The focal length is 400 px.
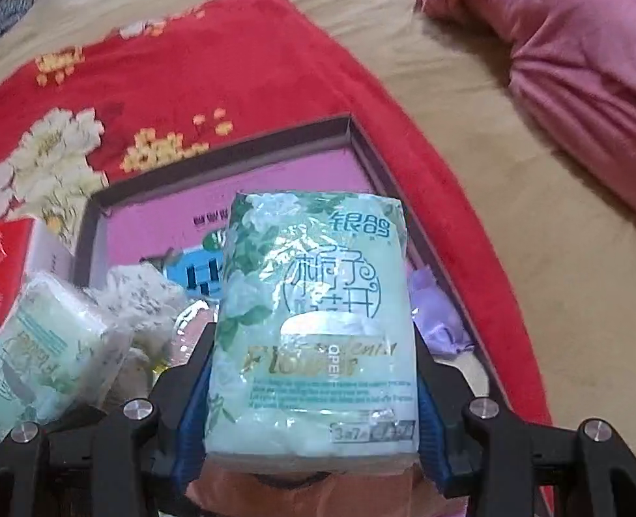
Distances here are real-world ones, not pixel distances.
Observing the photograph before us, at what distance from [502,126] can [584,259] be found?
149 millimetres

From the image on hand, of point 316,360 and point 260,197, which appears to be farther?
point 260,197

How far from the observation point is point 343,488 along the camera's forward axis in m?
0.119

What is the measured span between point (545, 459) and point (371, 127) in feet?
0.983

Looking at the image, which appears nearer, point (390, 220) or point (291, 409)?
point (291, 409)

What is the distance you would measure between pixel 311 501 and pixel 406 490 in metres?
0.032

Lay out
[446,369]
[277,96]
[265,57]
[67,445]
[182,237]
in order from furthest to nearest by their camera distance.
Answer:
1. [265,57]
2. [277,96]
3. [182,237]
4. [446,369]
5. [67,445]

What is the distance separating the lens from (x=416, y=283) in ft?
0.607

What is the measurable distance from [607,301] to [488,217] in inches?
4.28

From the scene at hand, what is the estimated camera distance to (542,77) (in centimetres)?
28.6

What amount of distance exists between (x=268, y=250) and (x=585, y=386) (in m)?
0.215

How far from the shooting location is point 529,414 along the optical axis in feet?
0.608

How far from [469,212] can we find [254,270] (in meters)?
0.195

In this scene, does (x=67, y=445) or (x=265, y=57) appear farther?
(x=265, y=57)

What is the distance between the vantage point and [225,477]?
12.6 centimetres

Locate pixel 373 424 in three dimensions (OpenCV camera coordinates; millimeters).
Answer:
(12, 37, 83)

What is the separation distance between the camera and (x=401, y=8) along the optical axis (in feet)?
1.693

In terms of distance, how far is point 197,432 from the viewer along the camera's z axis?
82 mm

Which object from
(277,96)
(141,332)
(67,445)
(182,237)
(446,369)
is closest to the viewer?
(67,445)

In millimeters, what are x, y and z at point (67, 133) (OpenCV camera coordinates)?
(-304, -146, 398)

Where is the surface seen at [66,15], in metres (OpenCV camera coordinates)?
(-0.693, -0.651, 0.784)

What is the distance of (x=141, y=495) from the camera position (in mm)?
56

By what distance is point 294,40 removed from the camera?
1.447 ft
